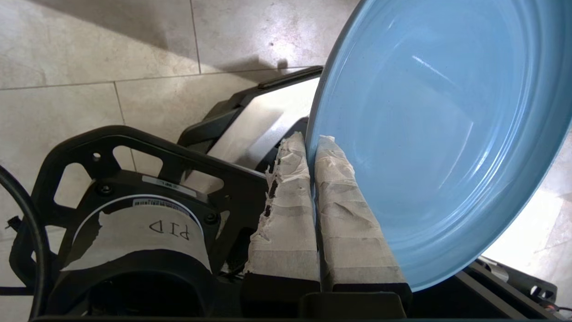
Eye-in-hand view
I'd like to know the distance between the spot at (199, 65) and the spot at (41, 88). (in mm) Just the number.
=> 312
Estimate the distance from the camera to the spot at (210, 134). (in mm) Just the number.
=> 513
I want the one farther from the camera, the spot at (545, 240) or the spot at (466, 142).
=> spot at (545, 240)
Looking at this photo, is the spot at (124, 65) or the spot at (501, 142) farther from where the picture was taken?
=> spot at (124, 65)
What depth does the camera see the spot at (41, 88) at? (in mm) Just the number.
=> 584
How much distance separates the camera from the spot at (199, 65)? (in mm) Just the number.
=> 669
